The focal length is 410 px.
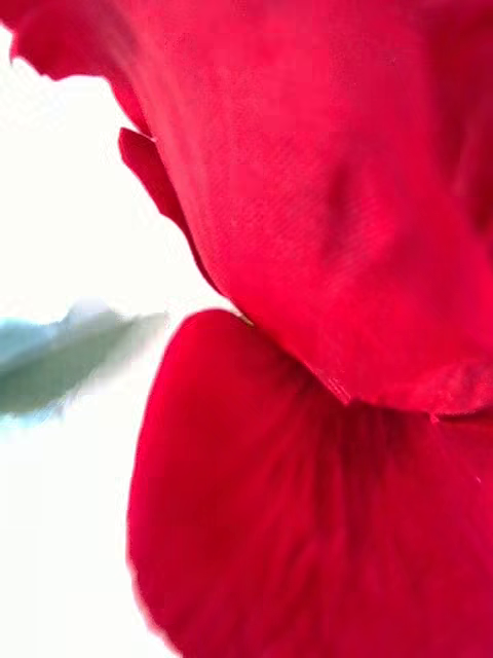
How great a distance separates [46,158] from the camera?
0.472 feet

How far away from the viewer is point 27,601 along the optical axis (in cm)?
19.1

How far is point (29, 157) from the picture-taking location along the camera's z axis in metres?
0.145

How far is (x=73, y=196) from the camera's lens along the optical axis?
145 mm

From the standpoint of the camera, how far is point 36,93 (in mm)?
140

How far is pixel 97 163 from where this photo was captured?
0.140 metres

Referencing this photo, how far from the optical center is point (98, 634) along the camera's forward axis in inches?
7.30
